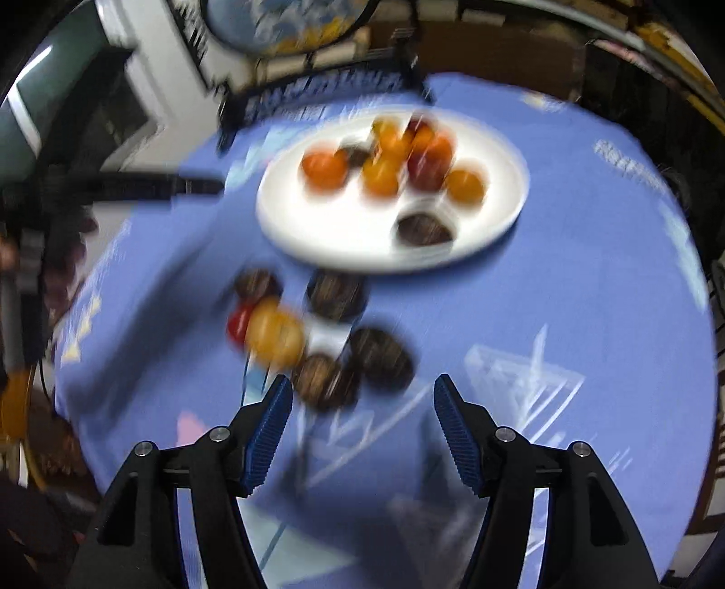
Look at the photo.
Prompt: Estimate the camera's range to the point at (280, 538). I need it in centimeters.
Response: 12.7 cm, roughly.

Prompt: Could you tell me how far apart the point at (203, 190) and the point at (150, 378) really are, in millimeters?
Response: They're about 179 mm apart.

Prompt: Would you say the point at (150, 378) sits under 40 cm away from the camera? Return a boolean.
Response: true

